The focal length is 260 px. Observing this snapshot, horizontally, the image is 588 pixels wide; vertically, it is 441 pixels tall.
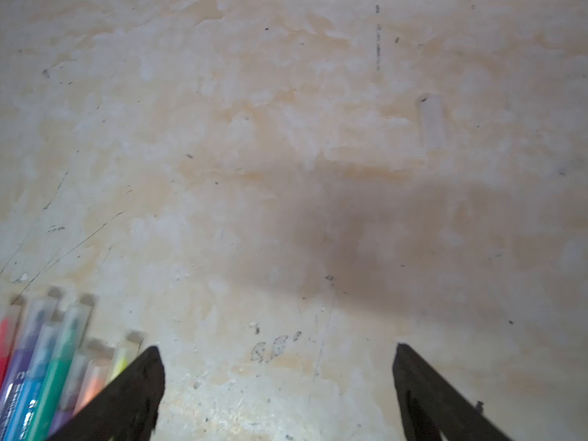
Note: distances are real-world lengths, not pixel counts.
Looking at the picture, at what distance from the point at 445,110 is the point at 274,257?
17.5 cm

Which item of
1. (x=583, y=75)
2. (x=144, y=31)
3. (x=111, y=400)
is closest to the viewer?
(x=111, y=400)

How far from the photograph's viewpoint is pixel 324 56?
0.232 m

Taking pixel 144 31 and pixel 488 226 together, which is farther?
pixel 144 31

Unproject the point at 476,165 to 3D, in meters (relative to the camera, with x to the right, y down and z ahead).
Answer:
(0.138, -0.039, 0.208)

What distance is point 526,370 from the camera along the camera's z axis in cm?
18.3

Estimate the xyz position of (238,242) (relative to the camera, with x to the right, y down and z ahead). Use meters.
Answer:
(-0.045, 0.016, 0.207)

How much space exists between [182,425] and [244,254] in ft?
0.400

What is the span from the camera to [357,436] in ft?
0.591

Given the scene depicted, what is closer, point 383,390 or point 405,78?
point 383,390

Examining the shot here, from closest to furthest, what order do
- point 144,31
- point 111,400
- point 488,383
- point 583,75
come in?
point 111,400 < point 488,383 < point 583,75 < point 144,31

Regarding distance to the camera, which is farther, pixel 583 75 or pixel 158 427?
pixel 583 75

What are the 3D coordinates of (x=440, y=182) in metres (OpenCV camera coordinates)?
(0.111, -0.027, 0.207)

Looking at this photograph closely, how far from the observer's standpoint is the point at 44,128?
235 mm

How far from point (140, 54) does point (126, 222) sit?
0.156 metres

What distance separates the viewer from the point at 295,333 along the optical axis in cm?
19.3

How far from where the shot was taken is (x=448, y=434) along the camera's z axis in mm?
69

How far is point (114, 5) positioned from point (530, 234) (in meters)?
0.420

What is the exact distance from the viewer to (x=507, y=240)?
19.8cm

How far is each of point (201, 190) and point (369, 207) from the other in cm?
13.7

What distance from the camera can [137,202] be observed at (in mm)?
218

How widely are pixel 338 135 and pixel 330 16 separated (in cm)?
11.0

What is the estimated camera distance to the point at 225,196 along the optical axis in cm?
21.4
